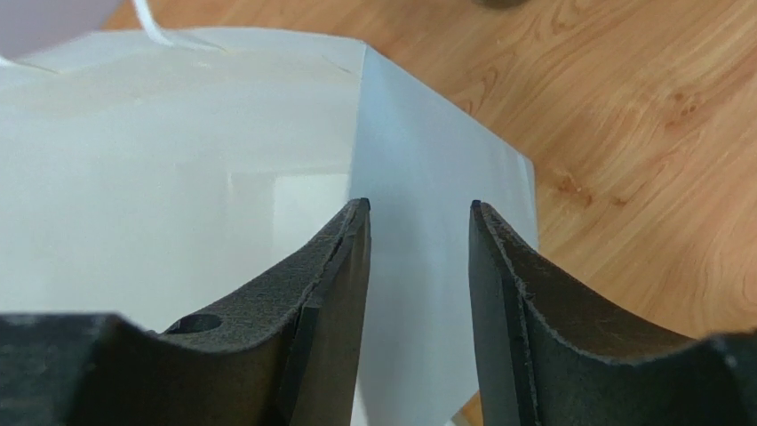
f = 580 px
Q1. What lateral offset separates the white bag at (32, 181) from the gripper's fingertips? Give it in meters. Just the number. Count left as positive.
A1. +0.180

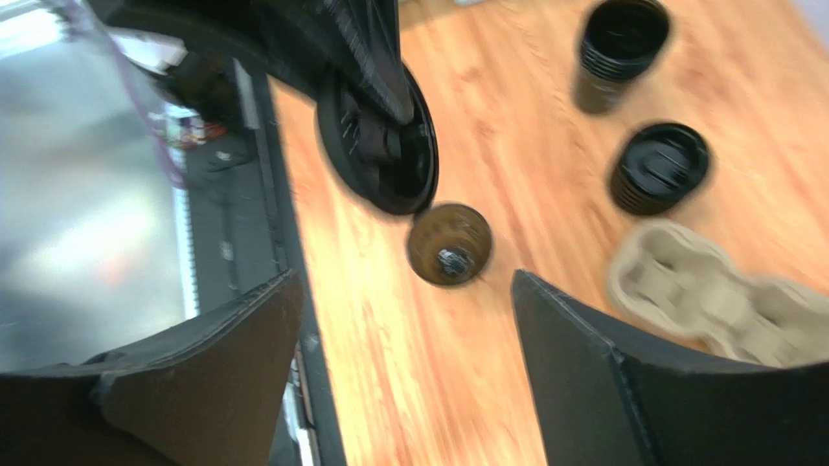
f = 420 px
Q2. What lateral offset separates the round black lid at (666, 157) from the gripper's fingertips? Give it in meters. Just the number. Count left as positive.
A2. -0.279

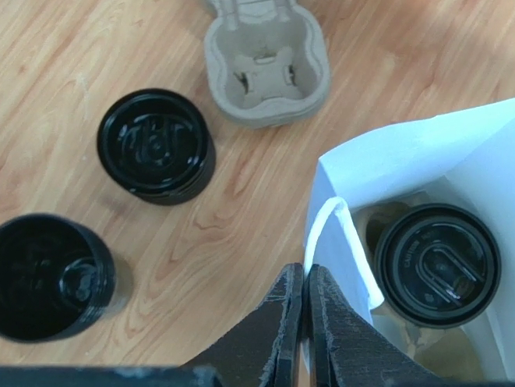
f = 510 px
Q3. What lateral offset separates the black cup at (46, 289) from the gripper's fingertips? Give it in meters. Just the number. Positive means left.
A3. +0.216

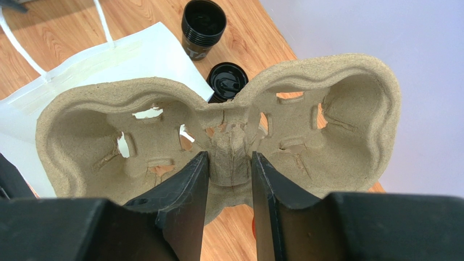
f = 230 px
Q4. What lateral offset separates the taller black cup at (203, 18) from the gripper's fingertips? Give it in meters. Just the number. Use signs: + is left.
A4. +0.055

